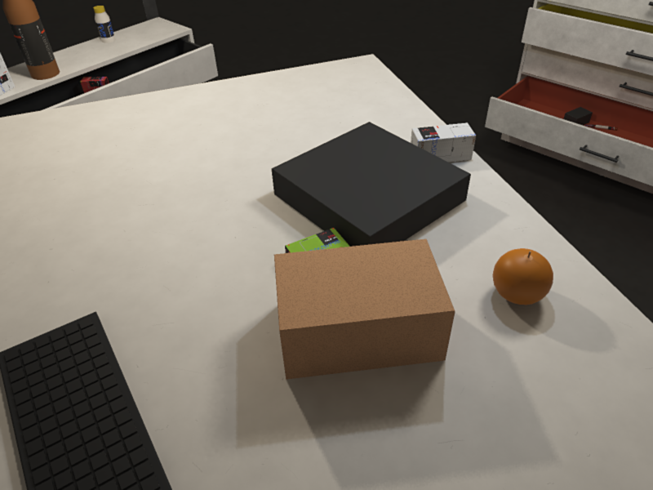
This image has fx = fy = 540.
Query: Camera-to-box @ (x=446, y=141) range? Answer in centimetres. No need to be exact. Leave out the unit.
Result: 100
Query: Range to the keyboard @ (x=77, y=413)? Answer in centimetres. No need to be exact. Leave out the unit.
Result: 63
Query: Which is closer: the point at (x=149, y=110), the point at (x=614, y=37)?
Result: point at (x=149, y=110)
Query: Tell me if the point at (x=417, y=320) is farther away than the point at (x=362, y=233). Answer yes or no.
Result: no
Query: distance camera the point at (x=406, y=245)
Answer in centimetres. No need to be exact. Leave out the unit.
Result: 71
